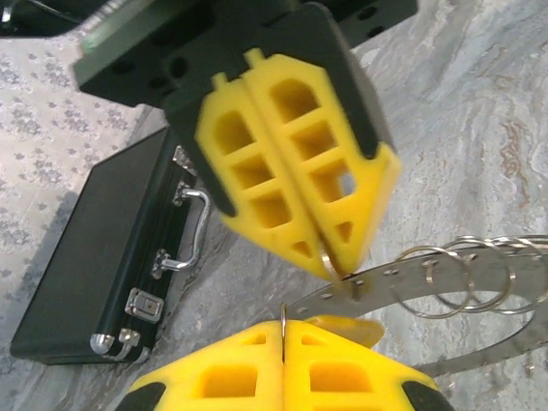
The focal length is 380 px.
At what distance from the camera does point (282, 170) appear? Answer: 10.1 centimetres
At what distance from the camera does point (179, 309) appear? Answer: 40.7 centimetres
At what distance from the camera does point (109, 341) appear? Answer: 35.9 centimetres
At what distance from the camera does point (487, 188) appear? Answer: 27.1 centimetres
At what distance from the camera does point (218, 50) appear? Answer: 9.7 centimetres
